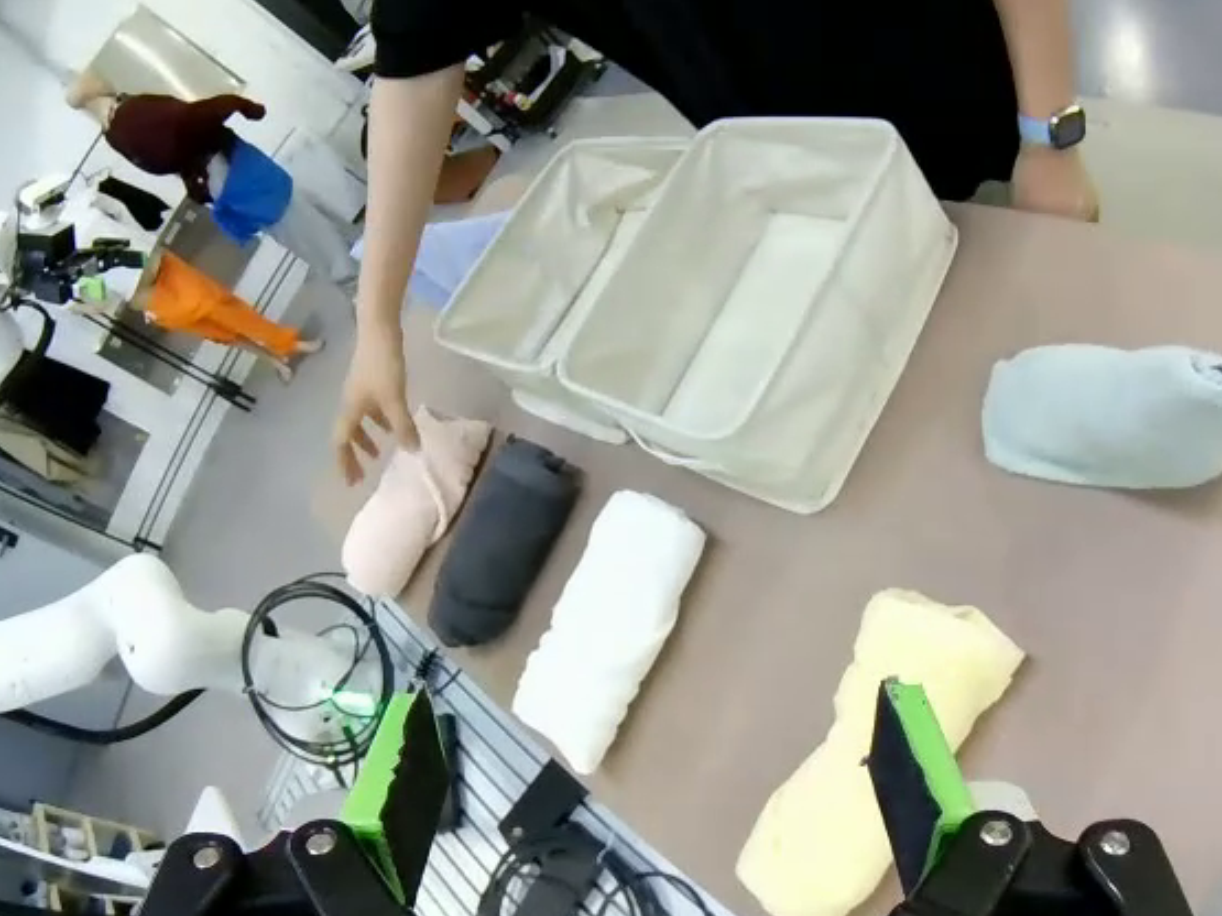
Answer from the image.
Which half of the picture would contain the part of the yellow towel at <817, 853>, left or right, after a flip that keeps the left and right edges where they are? Right.
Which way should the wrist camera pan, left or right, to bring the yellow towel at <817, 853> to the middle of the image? Right.
